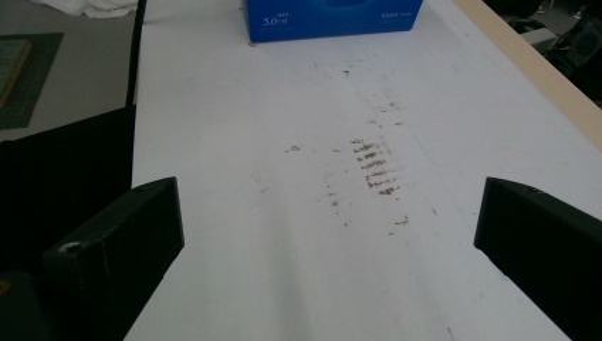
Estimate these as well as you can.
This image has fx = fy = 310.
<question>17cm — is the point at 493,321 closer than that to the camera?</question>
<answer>No.</answer>
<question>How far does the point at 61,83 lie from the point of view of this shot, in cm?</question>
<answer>126.0</answer>
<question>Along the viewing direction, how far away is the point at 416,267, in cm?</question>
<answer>26.3</answer>
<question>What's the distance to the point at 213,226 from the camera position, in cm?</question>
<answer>27.5</answer>
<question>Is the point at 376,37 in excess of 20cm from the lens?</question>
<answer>Yes.</answer>
